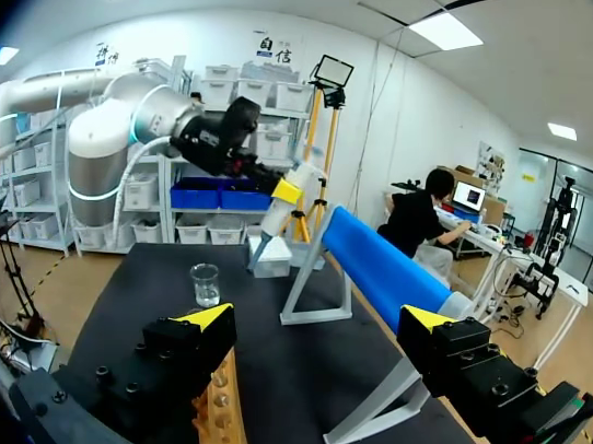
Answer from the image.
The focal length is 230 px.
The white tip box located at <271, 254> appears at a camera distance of 24.8 inches.
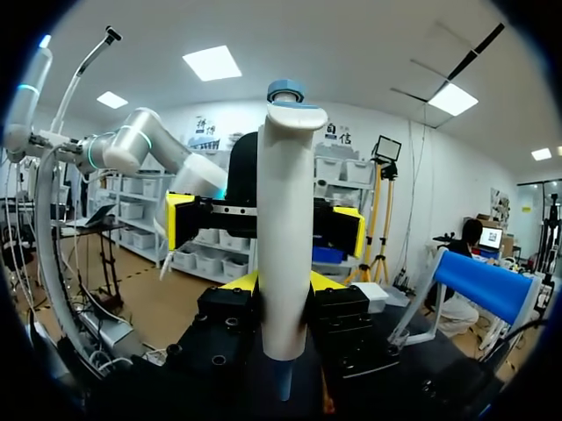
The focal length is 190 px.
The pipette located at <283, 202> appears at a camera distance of 2.7 inches.
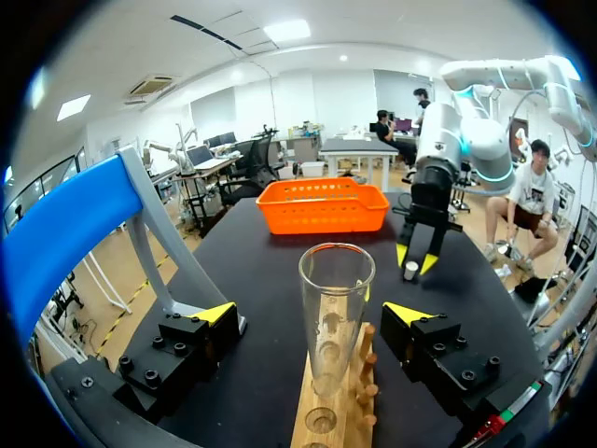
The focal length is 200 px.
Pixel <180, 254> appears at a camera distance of 7.1 inches.
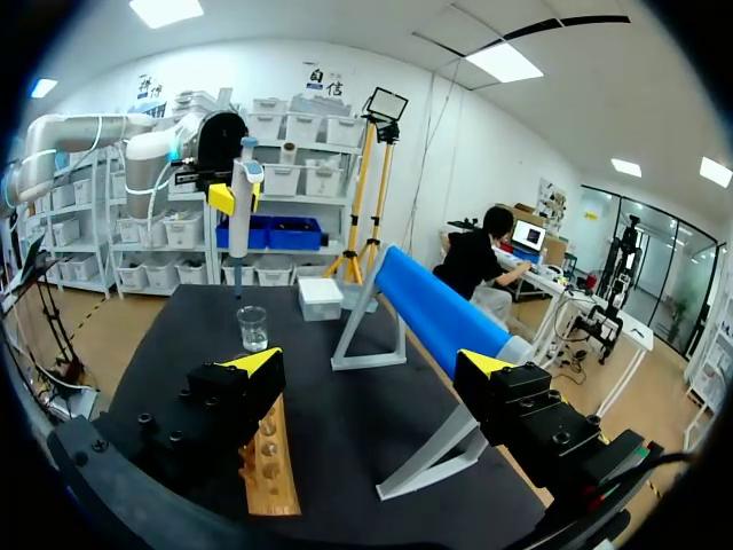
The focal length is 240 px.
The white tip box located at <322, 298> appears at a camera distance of 24.2 inches.
